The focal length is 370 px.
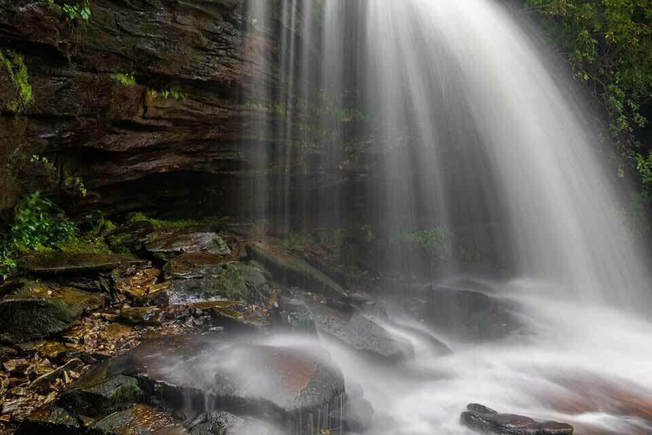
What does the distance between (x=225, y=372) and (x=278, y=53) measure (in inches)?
276

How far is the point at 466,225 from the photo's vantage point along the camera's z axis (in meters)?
13.3

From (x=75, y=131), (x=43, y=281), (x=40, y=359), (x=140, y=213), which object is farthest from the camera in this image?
(x=140, y=213)

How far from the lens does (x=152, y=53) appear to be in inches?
267

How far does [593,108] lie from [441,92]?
16.9 ft

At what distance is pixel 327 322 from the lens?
6.39 meters

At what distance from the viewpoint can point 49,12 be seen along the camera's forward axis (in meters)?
5.57

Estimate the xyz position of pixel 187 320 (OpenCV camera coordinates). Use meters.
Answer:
(-1.93, 1.44, 5.23)

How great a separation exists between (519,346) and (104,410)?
773cm

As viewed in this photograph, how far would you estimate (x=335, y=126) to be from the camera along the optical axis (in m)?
10.1

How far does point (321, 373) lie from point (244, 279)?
8.28ft

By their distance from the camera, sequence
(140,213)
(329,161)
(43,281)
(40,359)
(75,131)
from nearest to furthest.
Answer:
1. (40,359)
2. (43,281)
3. (75,131)
4. (140,213)
5. (329,161)

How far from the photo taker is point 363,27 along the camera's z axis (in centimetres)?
1014

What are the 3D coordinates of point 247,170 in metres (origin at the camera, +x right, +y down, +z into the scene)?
(-1.88, -1.11, 8.98)

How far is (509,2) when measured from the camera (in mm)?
12641

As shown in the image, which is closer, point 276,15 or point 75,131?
point 75,131

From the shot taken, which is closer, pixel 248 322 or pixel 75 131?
pixel 248 322

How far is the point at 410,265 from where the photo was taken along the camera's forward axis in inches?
461

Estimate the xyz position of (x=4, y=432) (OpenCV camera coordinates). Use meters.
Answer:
(-2.80, 1.87, 3.27)

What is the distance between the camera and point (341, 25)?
9.87 m

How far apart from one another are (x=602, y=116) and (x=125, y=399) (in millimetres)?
14508

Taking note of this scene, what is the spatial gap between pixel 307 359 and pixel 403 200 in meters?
8.14
